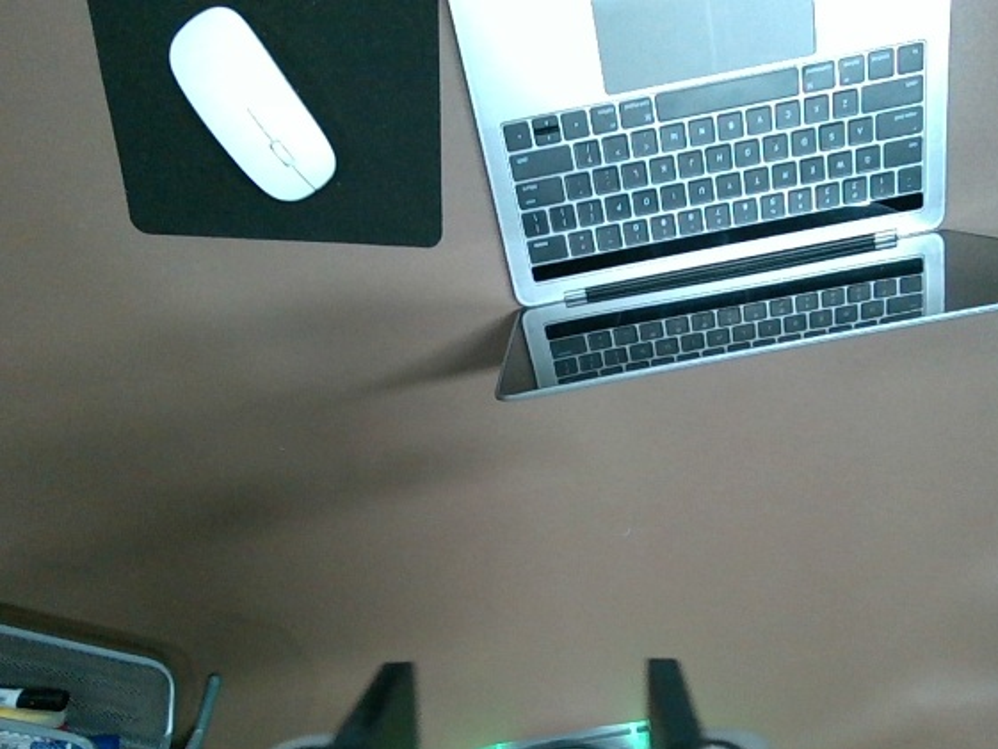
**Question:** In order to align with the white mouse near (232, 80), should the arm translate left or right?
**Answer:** left

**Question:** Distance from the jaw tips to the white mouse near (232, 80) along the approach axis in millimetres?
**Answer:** 266

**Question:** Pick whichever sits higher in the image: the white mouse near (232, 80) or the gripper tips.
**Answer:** the white mouse near (232, 80)

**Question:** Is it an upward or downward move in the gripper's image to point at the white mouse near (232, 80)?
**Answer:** up

